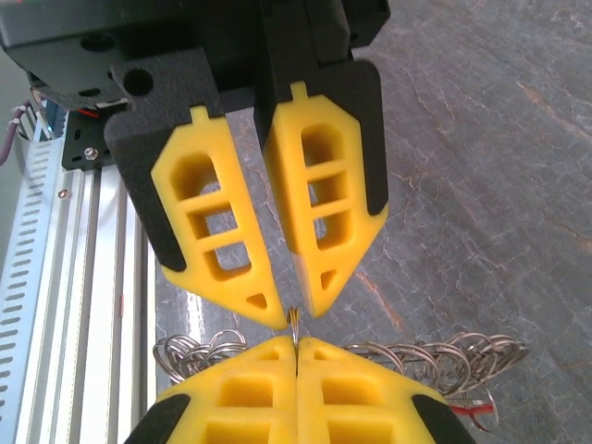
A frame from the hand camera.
1. Is it the spot at pixel x=33, y=424 or the spot at pixel x=315, y=142 that's closer to the camera?
The spot at pixel x=315, y=142.
2. camera distance: the spot at pixel x=154, y=167 less than the spot at pixel x=522, y=418? Return a boolean.
True
3. Please compare the spot at pixel x=315, y=169 and the spot at pixel x=539, y=57 and say which is nearer to the camera.
The spot at pixel x=315, y=169.
4. Camera-to-spot at pixel x=40, y=251 range? Use centimeters.
34.1 centimeters.
5. what is distance between the spot at pixel x=40, y=251 and the spot at pixel x=522, y=418
Use centimeters.
42.1 centimeters.
